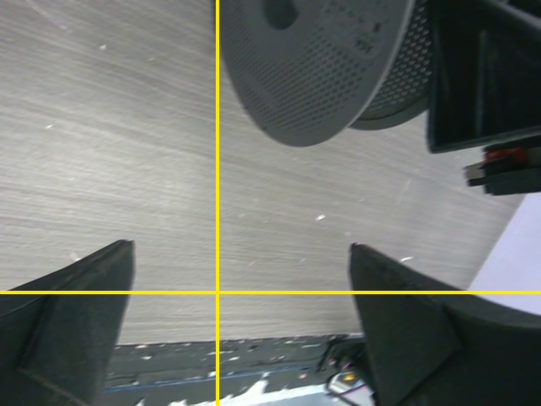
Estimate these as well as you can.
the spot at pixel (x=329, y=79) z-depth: 20.2 centimeters.
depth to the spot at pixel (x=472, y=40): 16.6 centimeters.
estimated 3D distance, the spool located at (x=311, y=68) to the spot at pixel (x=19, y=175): 23.4 centimeters.
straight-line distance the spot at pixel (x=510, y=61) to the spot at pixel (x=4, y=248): 35.7 centimeters.
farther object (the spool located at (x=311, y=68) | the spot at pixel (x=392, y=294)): The spool located at (x=311, y=68).
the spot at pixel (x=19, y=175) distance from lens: 27.1 centimeters.
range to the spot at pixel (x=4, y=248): 28.7 centimeters.
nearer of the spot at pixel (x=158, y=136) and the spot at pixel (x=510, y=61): The spot at pixel (x=510, y=61).
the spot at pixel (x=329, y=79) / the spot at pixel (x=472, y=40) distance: 6.7 centimeters.
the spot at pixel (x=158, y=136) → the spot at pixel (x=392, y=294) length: 26.3 centimeters.
